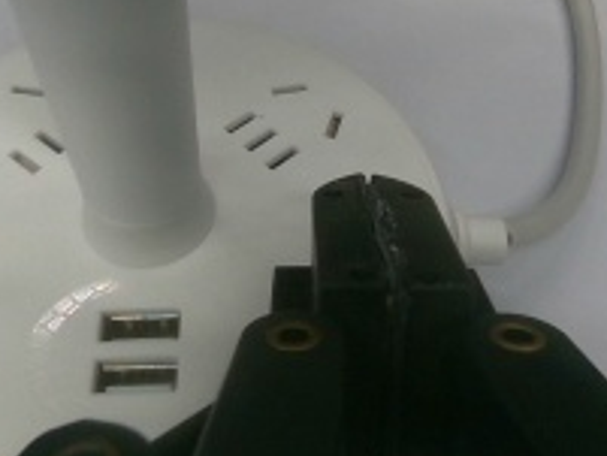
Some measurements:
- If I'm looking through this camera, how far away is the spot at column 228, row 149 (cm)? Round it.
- 13 centimetres
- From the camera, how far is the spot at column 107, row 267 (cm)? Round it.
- 12 centimetres
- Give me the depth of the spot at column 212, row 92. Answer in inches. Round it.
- 6 inches
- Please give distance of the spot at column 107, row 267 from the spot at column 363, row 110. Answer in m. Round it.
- 0.06 metres
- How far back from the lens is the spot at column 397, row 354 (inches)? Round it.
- 3 inches
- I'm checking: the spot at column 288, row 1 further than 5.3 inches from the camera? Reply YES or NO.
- YES
